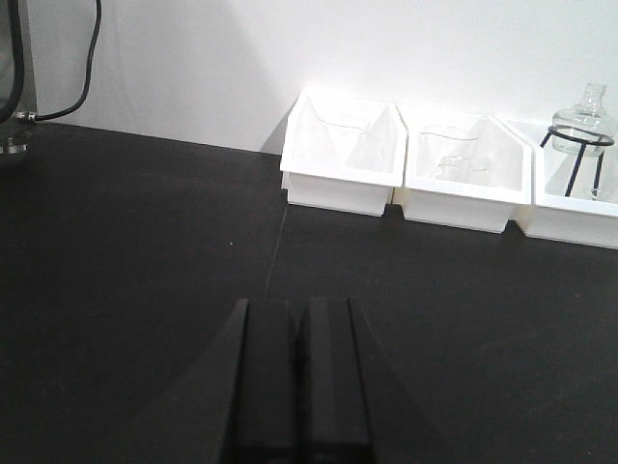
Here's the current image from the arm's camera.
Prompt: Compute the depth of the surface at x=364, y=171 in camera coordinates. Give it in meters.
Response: It's about 0.594 meters away.

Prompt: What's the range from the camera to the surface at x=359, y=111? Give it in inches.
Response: I'd say 30.3 inches.

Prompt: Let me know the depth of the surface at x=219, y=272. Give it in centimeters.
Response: Close to 46.4 centimeters.

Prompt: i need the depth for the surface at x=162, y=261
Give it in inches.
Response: It's roughly 18.4 inches from the lens.

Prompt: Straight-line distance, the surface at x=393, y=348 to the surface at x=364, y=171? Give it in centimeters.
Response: 25.9 centimeters

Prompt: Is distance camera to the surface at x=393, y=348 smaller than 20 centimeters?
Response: No.

